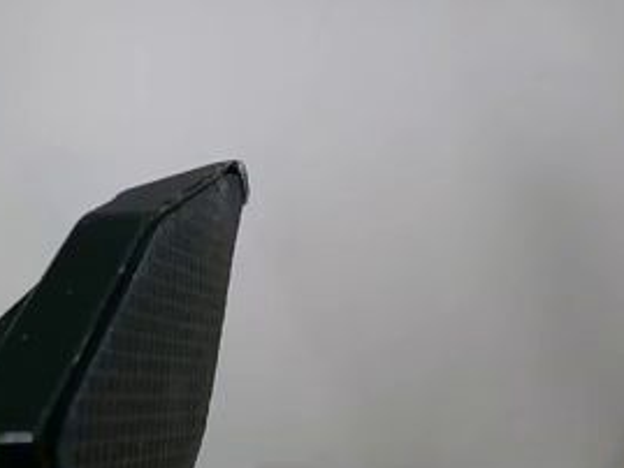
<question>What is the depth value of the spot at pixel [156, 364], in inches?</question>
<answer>3.2 in or so.</answer>
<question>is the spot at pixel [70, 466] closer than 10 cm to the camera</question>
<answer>Yes</answer>
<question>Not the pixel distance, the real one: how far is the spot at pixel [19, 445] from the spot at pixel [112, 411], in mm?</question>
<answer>Around 10 mm, point to point.</answer>
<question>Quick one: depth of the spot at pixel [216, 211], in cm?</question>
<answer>10.0 cm.</answer>
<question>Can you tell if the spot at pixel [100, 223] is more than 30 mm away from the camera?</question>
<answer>Yes</answer>
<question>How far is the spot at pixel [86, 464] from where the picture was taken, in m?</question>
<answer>0.069 m or so.</answer>
